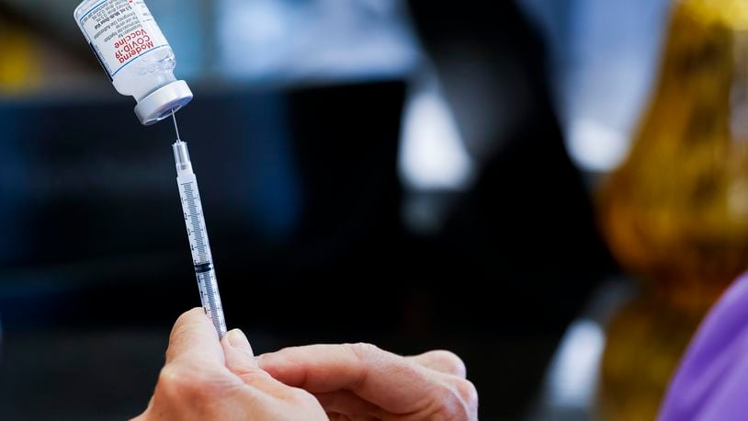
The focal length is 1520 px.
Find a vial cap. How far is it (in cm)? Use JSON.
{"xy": [163, 102], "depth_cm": 50.3}
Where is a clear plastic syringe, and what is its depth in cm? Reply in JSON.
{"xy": [198, 236], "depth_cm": 53.5}
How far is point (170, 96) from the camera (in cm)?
50.4
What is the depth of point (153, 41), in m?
0.499
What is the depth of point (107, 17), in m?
0.494
